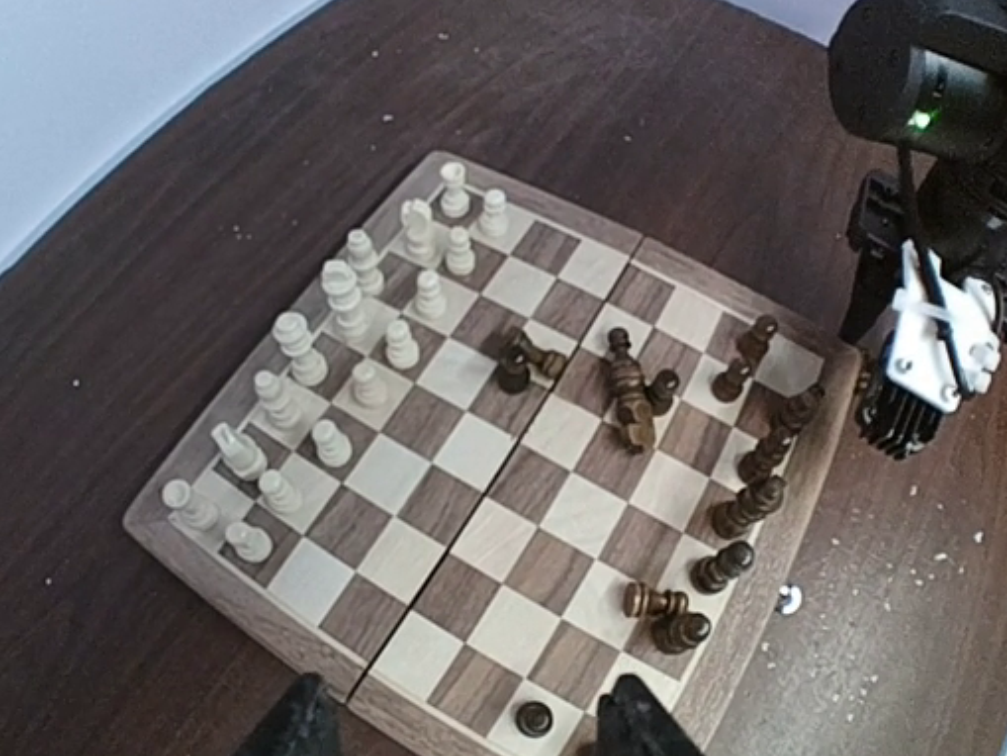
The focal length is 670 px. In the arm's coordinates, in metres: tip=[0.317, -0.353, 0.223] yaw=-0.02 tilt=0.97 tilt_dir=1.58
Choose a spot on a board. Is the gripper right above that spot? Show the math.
Board: at (450, 570)
Spot straight below the gripper: (486, 719)
Offset right in the image ≈ -0.015 m
Offset up in the image ≈ 0.065 m
Image right, in the arm's axes = (cos(yaw), sin(yaw)) = (cos(-0.02), sin(-0.02)) = (1.000, -0.020)
Image up, in the arm's axes = (-sin(yaw), cos(yaw)) = (0.020, 1.000)
Move = offset right × image right + offset up × image up = -0.015 × (1.000, -0.020) + 0.065 × (0.020, 1.000) = (-0.014, 0.065) m
Target = tip + move = (0.317, -0.353) + (-0.014, 0.065) = (0.303, -0.288) m
Length of the move = √((-0.014)² + 0.065²) = 0.066 m
Lined up (within 0.02 m)? 0.066 ≥ 0.02, so no
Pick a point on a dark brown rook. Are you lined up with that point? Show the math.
Dark brown rook: at (677, 634)
Spot straight below the gripper: (486, 719)
Offset right in the image ≈ 0.078 m
Offset up in the image ≈ 0.031 m
Image right, in the arm's axes = (cos(yaw), sin(yaw)) = (cos(-0.02), sin(-0.02)) = (1.000, -0.020)
Image up, in the arm's axes = (-sin(yaw), cos(yaw)) = (0.020, 1.000)
Move = offset right × image right + offset up × image up = 0.078 × (1.000, -0.020) + 0.031 × (0.020, 1.000) = (0.079, 0.029) m
Target = tip + move = (0.317, -0.353) + (0.079, 0.029) = (0.396, -0.324) m
Length of the move = √(0.079² + 0.029²) = 0.084 m
Lined up (within 0.02 m)? 0.084 ≥ 0.02, so no
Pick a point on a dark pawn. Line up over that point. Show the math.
Dark pawn: at (713, 570)
Spot straight below the gripper: (486, 719)
Offset right in the image ≈ 0.094 m
Offset up in the image ≈ 0.055 m
Image right, in the arm's axes = (cos(yaw), sin(yaw)) = (cos(-0.02), sin(-0.02)) = (1.000, -0.020)
Image up, in the arm's axes = (-sin(yaw), cos(yaw)) = (0.020, 1.000)
Move = offset right × image right + offset up × image up = 0.094 × (1.000, -0.020) + 0.055 × (0.020, 1.000) = (0.095, 0.053) m
Target = tip + move = (0.317, -0.353) + (0.095, 0.053) = (0.412, -0.300) m
Length of the move = √(0.095² + 0.053²) = 0.109 m
Lined up already (within 0.02 m)? 0.109 ≥ 0.02, so no
